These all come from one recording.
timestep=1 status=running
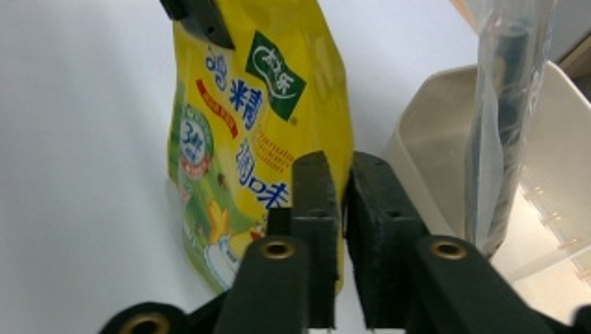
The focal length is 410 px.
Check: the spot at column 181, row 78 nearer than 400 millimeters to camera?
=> Yes
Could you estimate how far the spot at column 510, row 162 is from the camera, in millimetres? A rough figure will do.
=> 202
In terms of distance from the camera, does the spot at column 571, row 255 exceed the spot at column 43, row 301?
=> Yes
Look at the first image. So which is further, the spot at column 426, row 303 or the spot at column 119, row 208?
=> spot at column 119, row 208
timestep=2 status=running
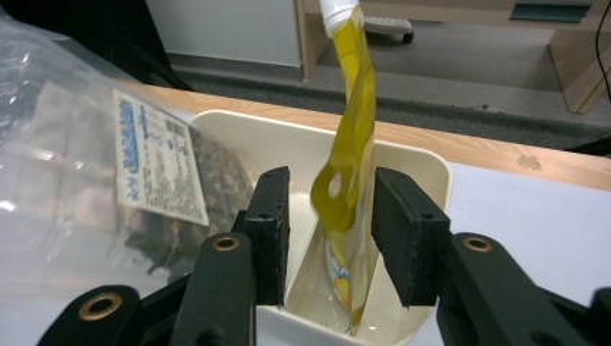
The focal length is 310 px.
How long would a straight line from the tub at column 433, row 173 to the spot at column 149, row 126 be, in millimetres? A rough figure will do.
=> 211
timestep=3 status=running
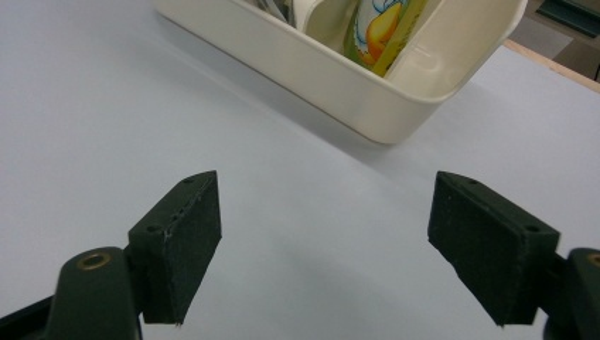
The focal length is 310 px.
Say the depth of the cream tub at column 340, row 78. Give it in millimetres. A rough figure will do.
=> 166
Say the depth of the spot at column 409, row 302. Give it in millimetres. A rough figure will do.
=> 147
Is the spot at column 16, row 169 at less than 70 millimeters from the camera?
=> No
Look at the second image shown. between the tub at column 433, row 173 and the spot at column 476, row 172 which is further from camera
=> spot at column 476, row 172
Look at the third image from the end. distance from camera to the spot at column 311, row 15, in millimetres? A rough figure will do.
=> 113
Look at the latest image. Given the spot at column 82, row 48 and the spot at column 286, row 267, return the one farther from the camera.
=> spot at column 82, row 48
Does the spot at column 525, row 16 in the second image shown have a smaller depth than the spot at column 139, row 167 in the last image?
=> No
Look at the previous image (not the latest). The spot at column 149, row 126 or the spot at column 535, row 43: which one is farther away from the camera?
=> spot at column 535, row 43
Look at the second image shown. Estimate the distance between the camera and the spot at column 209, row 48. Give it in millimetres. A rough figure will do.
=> 1574
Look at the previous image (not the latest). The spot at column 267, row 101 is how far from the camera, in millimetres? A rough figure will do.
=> 1448
